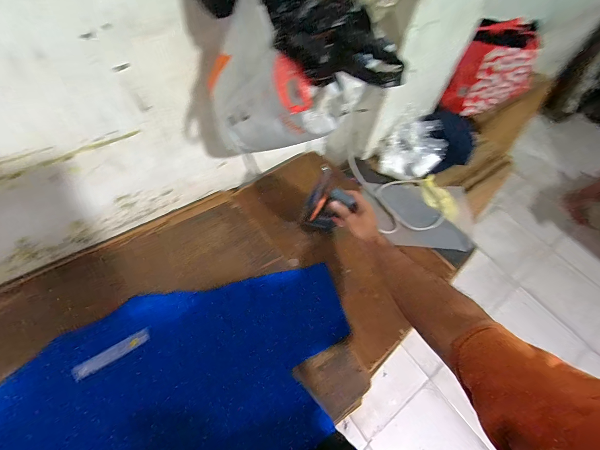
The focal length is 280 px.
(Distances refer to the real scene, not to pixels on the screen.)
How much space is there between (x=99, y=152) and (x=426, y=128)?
83.5 cm

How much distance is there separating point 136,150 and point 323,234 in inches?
18.62

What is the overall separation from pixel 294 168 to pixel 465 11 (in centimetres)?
59.5

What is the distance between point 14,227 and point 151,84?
0.42m

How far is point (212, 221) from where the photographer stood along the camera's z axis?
2.493 ft

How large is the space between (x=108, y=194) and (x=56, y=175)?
10.6 cm

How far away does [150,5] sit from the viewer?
440mm

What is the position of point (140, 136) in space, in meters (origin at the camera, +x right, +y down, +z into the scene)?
(-0.336, -0.185, 0.589)

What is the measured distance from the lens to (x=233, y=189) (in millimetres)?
832

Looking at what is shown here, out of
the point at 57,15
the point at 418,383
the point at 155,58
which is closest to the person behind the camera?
the point at 57,15

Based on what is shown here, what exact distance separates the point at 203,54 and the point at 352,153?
486mm

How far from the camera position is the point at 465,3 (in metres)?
0.71

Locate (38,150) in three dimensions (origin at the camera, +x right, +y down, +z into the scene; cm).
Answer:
(-46.4, -13.2, 49.7)

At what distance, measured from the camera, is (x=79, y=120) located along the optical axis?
1.657 ft

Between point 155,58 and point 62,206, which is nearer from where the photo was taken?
point 155,58

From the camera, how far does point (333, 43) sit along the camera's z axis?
0.36 metres

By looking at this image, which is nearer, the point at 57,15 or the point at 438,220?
the point at 57,15

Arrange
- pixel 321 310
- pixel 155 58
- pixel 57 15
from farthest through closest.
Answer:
pixel 321 310 > pixel 155 58 > pixel 57 15

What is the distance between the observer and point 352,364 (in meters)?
0.58

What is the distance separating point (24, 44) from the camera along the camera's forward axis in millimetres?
399

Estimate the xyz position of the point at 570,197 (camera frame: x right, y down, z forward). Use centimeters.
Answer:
(176.5, -18.2, 182.9)

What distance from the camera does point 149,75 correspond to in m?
0.51

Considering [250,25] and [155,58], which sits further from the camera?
[155,58]
